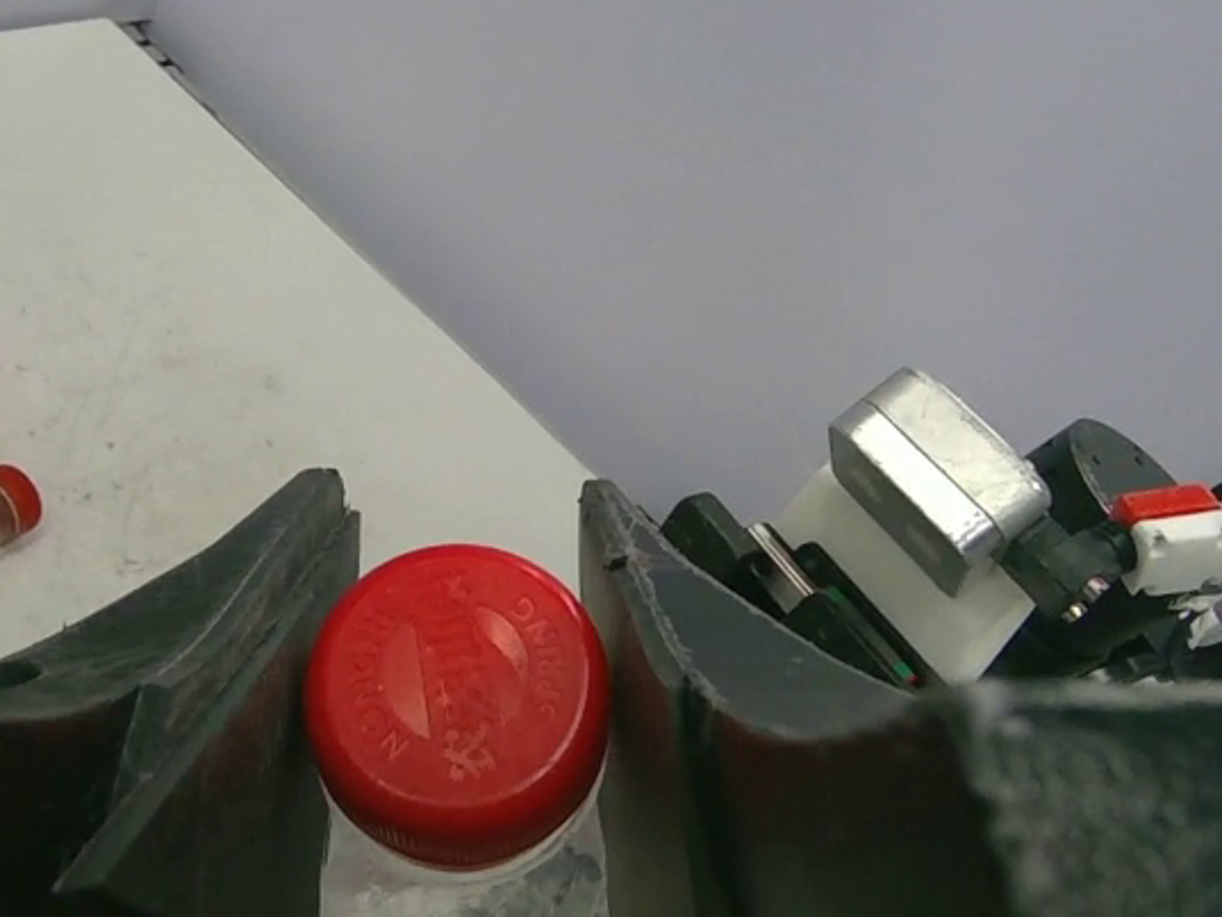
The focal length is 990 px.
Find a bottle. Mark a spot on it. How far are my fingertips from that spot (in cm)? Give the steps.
Where the fingertips would meet: pixel (463, 495), depth: about 14.9 cm
Bottle: pixel (458, 672), depth: about 9.9 cm
Ahead = object depth - fingertip depth = 9.9 - 14.9 = -5.0 cm
Right of the fingertips: about 0.1 cm
Down from the fingertips: about 1.2 cm
Total distance = sqrt(ahead^2 + right^2 + down^2) = sqrt((-5.0)^2 + 0.1^2 + 1.2^2) = 5.1 cm
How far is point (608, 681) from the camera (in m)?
0.101
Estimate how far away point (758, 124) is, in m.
0.714
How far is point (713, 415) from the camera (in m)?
0.823
